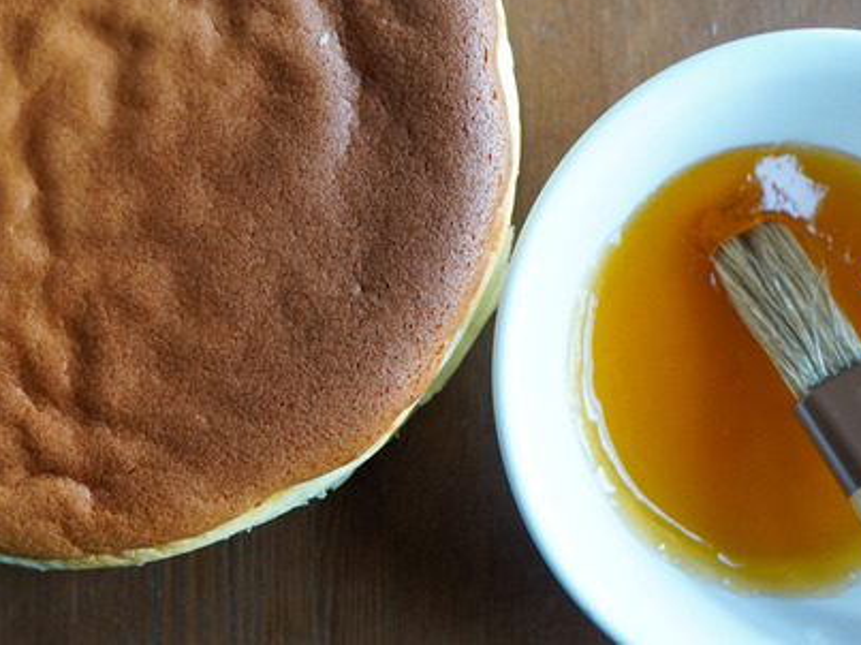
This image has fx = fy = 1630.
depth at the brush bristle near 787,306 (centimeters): 37.4
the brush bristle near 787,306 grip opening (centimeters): 2.1
